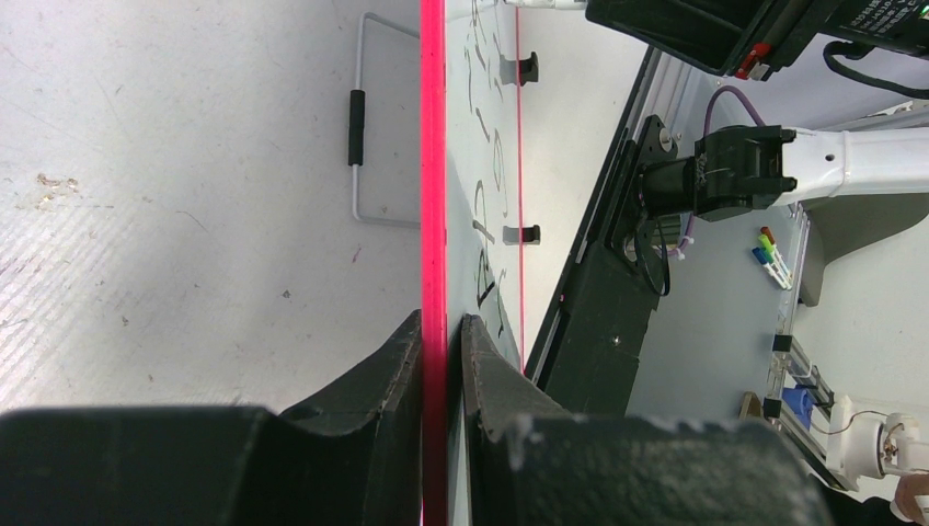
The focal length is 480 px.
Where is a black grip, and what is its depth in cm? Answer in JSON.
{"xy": [356, 103], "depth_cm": 33.7}
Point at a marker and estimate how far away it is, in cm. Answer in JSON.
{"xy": [759, 252], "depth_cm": 77.9}
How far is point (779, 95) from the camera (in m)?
0.720
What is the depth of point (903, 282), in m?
1.971
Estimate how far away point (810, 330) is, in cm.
212.2
